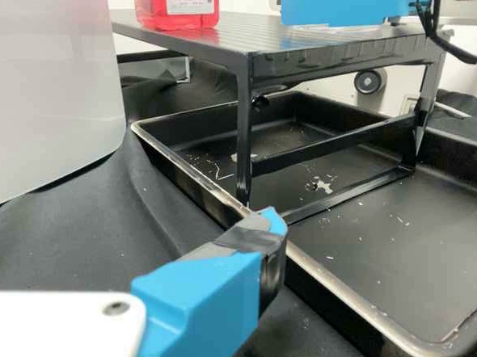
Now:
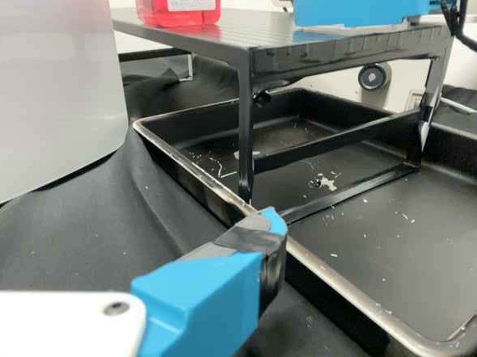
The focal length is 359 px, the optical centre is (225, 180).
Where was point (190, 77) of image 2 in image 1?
[187, 79]
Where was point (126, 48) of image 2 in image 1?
[124, 50]
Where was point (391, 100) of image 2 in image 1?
[387, 104]
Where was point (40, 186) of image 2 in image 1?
[39, 187]
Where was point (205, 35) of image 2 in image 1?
[204, 38]
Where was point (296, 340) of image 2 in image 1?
[292, 341]
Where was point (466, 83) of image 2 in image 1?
[460, 88]
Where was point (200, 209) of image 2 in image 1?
[197, 211]
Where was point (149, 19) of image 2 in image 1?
[148, 22]
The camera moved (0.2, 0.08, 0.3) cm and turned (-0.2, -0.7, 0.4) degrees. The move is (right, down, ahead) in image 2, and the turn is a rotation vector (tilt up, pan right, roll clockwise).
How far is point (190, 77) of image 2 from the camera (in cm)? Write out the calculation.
Match in image 1: (187, 79)
Lens distortion: small
With the camera's turn undone = (187, 79) rotated by (0.2, 0.7, -0.4) degrees = (191, 78)
Parallax in x = 191 − 190 = 1 px, too small to triangulate
Depth by eye ≈ 83.6 cm
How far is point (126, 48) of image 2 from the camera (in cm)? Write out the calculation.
Match in image 1: (124, 50)
Lens distortion: small
With the camera's turn undone = (124, 50) rotated by (0.2, 0.7, -0.4) degrees = (128, 50)
Parallax in x = 128 − 126 = 2 px, too small to triangulate
Depth by eye ≈ 76.3 cm
